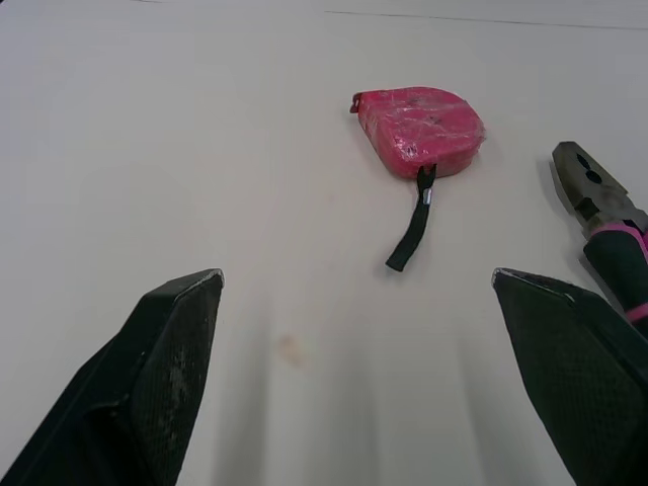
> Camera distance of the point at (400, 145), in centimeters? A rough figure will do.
20 centimeters
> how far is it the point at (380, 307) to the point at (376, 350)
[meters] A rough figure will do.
0.02 meters
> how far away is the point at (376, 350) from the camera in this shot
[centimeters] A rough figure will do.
15 centimeters
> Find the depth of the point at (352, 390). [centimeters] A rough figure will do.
14 centimeters
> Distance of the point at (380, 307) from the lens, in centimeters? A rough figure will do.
16 centimeters
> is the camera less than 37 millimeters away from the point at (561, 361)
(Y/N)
N
